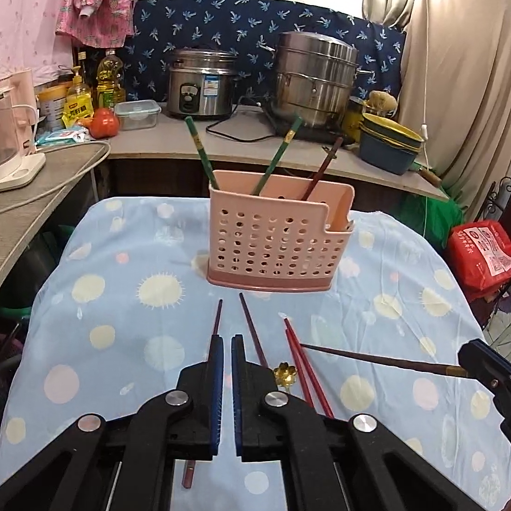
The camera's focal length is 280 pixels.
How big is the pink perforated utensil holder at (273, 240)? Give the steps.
Physical size ≈ 16.1 cm
Opposite edges: (274, 291), (283, 175)
Apparent size = sqrt((283 - 274)^2 + (291 - 175)^2) = 116 px
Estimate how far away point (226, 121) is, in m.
0.920
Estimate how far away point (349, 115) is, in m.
0.915
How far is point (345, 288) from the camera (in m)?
0.412
